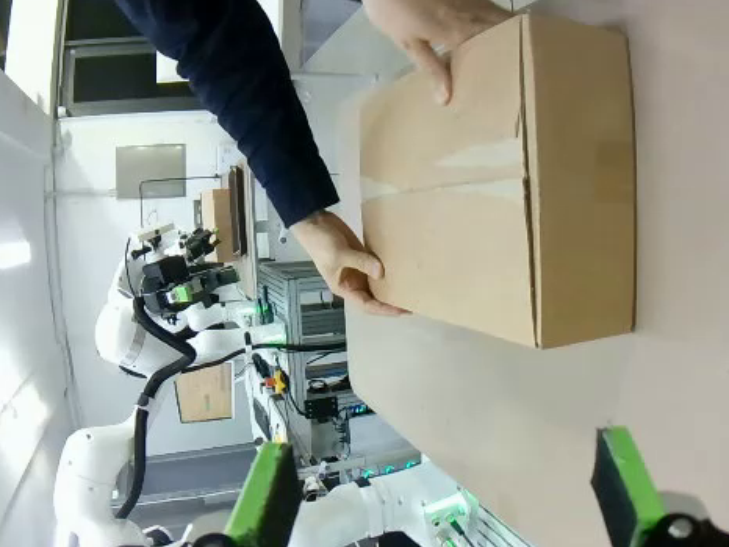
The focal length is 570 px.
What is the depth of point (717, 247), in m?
0.363
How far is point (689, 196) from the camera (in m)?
0.381
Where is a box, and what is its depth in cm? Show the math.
Pixel: (496, 197)
Endpoints: (498, 25), (498, 336)
Size in pixels = 336 - 25 = 311 px
Physical size ≈ 23.5 cm
Distance from the camera = focal length · physical size / size in pixels = 570 · 23.5 / 311 = 43.1 cm
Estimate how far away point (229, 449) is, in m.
5.560
